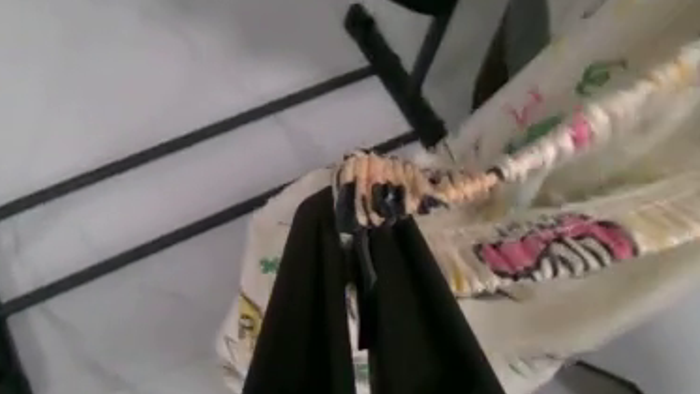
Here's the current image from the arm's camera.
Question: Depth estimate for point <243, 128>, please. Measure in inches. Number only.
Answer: 38.5

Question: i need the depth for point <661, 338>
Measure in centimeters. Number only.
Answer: 93.0

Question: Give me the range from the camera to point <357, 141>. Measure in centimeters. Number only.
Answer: 99.6

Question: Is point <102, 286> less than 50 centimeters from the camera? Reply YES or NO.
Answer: NO

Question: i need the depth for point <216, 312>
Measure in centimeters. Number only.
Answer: 83.4

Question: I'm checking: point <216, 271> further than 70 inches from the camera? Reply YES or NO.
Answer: NO

